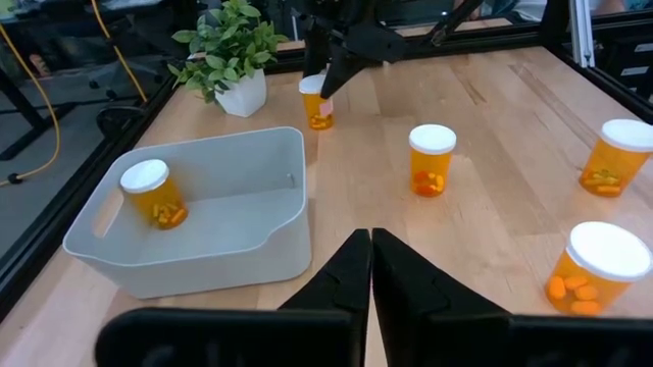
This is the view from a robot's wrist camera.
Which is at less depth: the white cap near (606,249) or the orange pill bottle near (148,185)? the white cap
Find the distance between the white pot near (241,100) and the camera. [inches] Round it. about 19 in
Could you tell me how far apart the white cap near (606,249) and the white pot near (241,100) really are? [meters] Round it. about 0.45 m
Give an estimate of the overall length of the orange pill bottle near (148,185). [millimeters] about 74 mm
